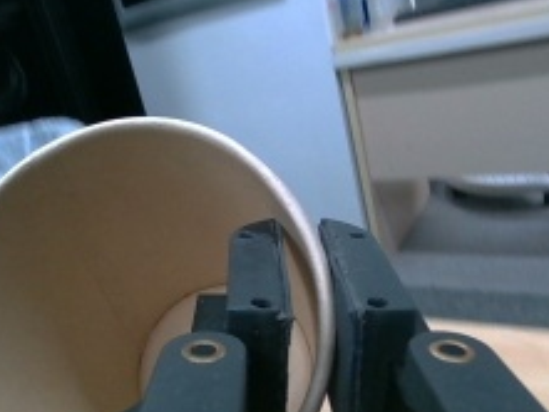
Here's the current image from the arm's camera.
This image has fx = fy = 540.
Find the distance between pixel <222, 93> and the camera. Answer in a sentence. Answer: The distance from the camera to pixel <222, 93> is 172.8 cm.
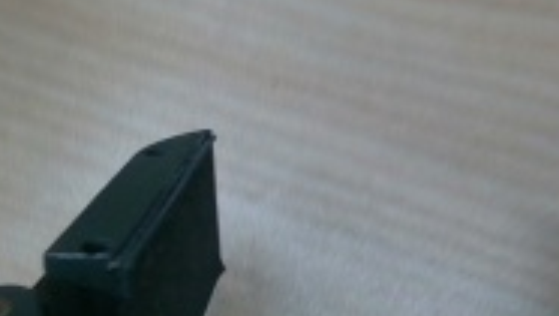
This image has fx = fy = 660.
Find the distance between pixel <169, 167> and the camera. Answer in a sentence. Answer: The distance from the camera to pixel <169, 167> is 8.4 cm.
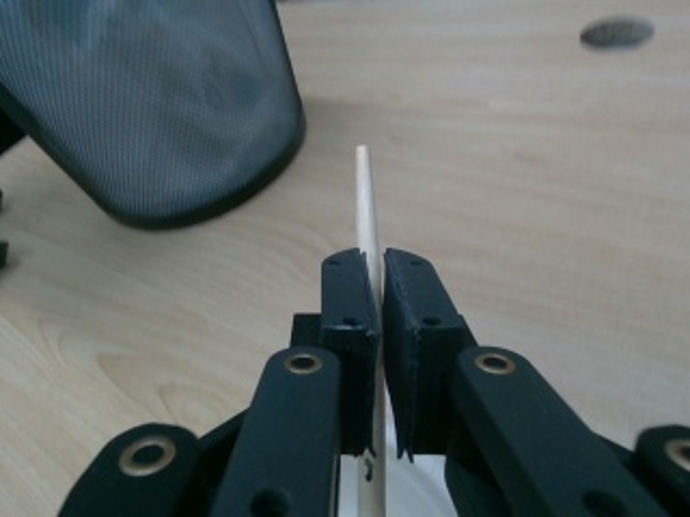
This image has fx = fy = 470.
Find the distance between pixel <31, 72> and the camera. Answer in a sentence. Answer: The distance from the camera to pixel <31, 72> is 25.1 cm.
